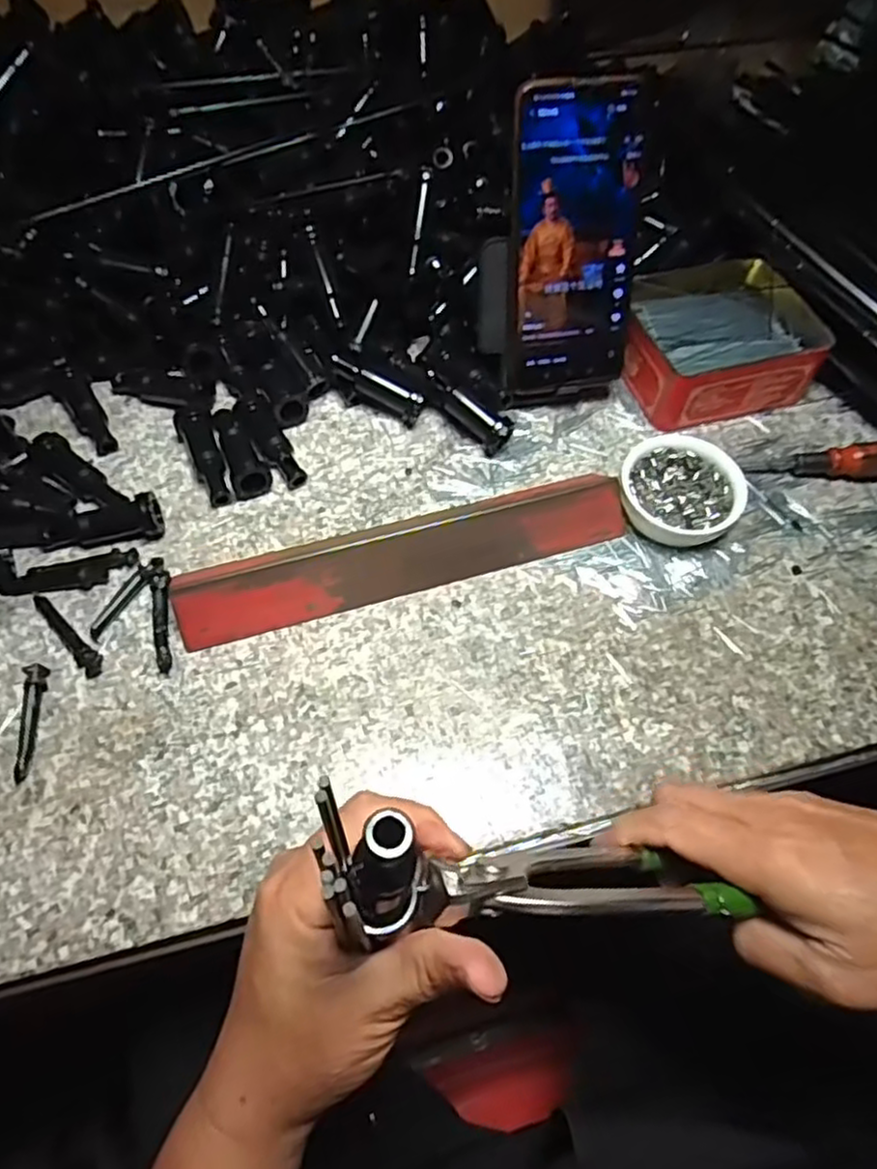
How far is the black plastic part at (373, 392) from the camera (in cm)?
45.5
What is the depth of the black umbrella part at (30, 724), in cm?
34.9
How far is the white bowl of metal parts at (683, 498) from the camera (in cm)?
42.7
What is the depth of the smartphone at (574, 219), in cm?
41.9
